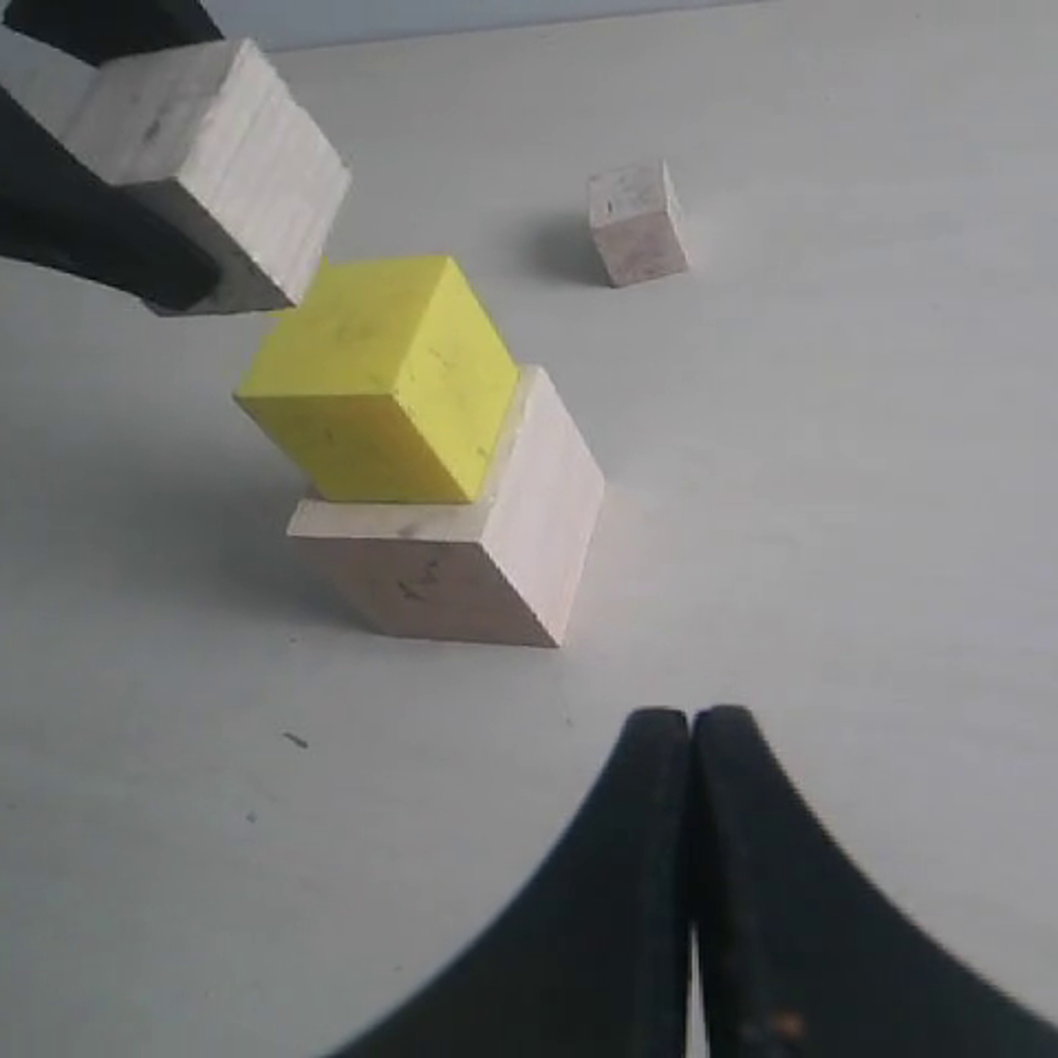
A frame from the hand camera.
(1) The tiniest cube: how wide? Tell me briefly.
Solution: Approximately 4.2cm.
